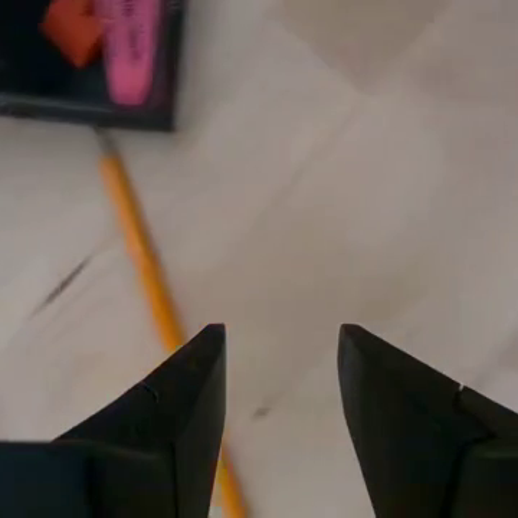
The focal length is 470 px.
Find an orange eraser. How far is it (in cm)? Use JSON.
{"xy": [69, 26], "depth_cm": 16.6}
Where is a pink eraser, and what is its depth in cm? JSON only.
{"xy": [133, 64], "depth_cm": 16.5}
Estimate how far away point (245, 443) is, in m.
0.183
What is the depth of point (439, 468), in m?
0.061
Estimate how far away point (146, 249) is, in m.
0.179
